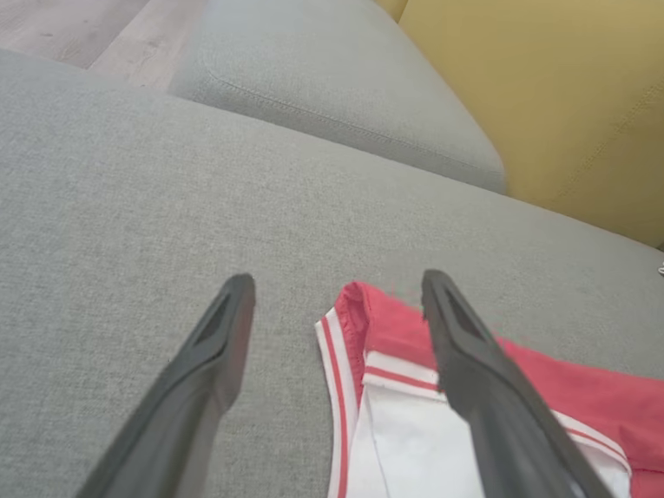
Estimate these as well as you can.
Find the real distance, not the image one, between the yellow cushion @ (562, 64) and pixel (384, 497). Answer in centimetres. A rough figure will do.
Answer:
80 centimetres
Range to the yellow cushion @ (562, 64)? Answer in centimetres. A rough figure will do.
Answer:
73 centimetres
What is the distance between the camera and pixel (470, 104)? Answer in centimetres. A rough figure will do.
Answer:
97 centimetres
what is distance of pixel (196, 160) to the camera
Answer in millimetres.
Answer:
322 millimetres
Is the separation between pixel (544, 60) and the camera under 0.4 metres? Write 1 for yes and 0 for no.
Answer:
0
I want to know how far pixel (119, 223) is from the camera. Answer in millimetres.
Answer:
245 millimetres
